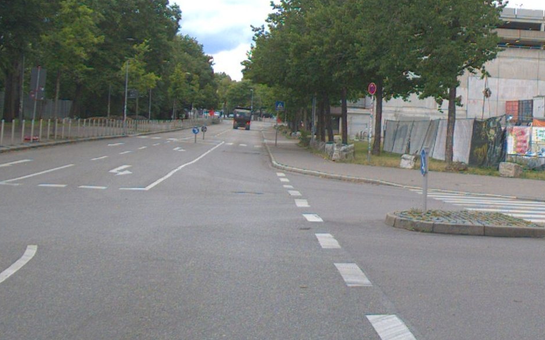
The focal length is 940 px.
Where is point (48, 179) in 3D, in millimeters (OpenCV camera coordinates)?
(-5316, 193, 23454)

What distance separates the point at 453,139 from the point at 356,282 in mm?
28587

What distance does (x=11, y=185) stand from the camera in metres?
20.9

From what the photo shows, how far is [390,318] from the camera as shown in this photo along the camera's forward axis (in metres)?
7.60

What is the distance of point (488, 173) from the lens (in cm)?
3067

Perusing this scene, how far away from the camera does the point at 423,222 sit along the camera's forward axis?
14266mm

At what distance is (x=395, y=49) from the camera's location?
118ft

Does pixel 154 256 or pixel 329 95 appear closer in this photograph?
pixel 154 256

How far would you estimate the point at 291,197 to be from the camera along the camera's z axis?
20444 millimetres

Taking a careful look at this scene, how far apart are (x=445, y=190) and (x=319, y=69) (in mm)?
26645

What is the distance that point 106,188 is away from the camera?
69.5ft

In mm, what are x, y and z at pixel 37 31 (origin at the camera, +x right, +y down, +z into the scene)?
(-13022, -7402, 54370)

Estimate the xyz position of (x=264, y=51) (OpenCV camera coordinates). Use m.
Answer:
(-0.45, -6.17, 51.72)

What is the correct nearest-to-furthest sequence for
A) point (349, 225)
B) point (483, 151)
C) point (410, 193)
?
point (349, 225) → point (410, 193) → point (483, 151)

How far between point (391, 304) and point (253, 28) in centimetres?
4629

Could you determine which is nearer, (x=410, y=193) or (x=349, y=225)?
(x=349, y=225)

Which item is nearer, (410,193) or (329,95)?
(410,193)

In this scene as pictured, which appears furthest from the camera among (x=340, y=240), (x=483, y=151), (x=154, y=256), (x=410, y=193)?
(x=483, y=151)

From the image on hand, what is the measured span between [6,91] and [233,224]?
6689 cm

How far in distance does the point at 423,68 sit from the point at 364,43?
9.84 feet

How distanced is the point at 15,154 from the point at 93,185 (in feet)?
40.7

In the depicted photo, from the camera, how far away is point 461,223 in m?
14.1

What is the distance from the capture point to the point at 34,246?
1164 cm
